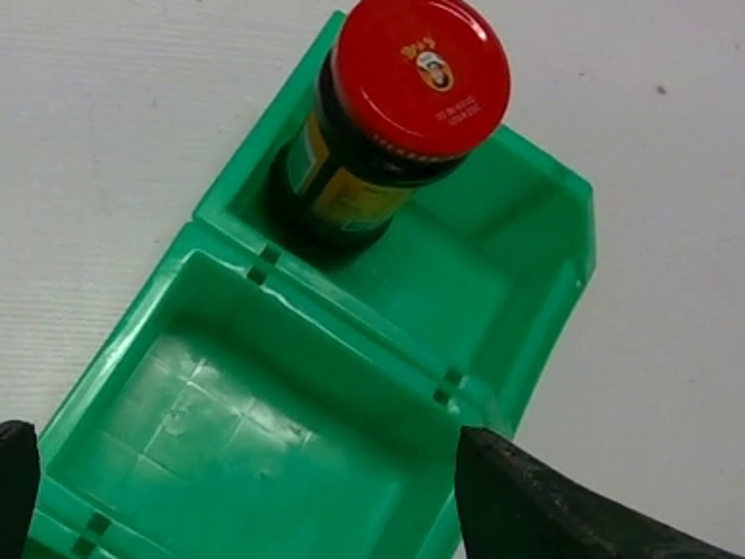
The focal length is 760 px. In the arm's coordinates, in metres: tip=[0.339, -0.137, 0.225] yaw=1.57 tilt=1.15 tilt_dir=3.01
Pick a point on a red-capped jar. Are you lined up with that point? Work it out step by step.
Red-capped jar: pixel (414, 78)
Going straight down, the gripper lands at: (144, 498)
Error right in the picture: about 0.075 m
Error up in the picture: about 0.137 m
Picture right, in the arm's axes = (cos(yaw), sin(yaw)) = (cos(1.57), sin(1.57)) = (0.001, 1.000)
Picture up, in the arm's axes = (-sin(yaw), cos(yaw)) = (-1.000, 0.001)
Move = error right * picture right + error up * picture up = 0.075 * (0.001, 1.000) + 0.137 * (-1.000, 0.001) = (-0.137, 0.075) m
Target = tip + move = (0.339, -0.137) + (-0.137, 0.075) = (0.202, -0.062) m
Distance to move = sqrt((-0.137)^2 + 0.075^2) = 0.156 m
Lined up (within 0.02 m)? 0.156 >= 0.02, so no
